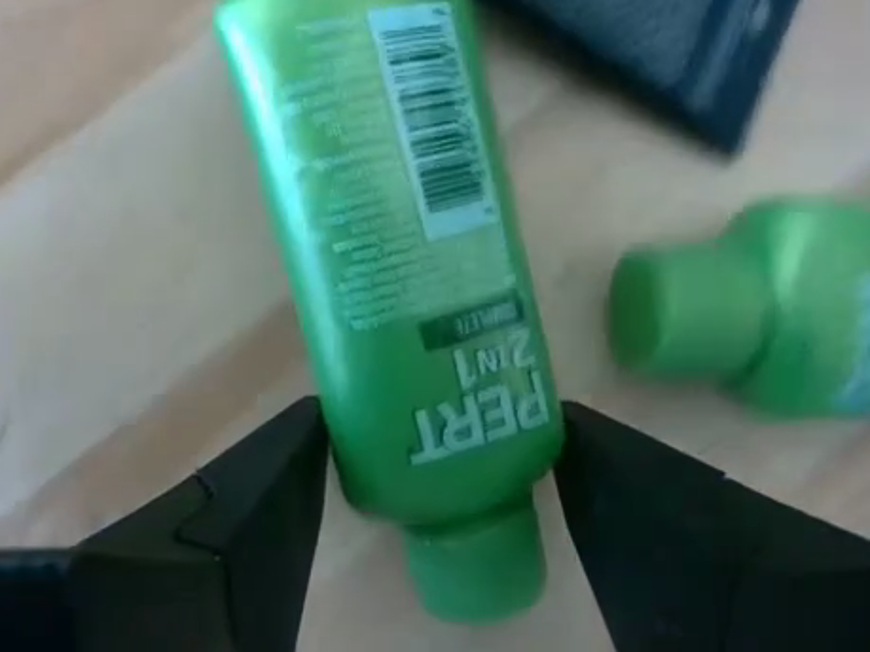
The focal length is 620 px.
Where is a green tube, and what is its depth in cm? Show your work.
Pixel: (408, 254)
Endpoints: (299, 322), (526, 260)
Span in the image = √((526 - 299)² + (322 - 260)²) = 235 px
Actual span ≈ 3.4 cm
Depth = focal length × actual span / span in the image = 620 × 3.4 / 235 = 9.0 cm
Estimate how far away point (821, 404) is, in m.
0.10
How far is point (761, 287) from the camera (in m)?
0.09
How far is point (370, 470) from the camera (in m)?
0.09
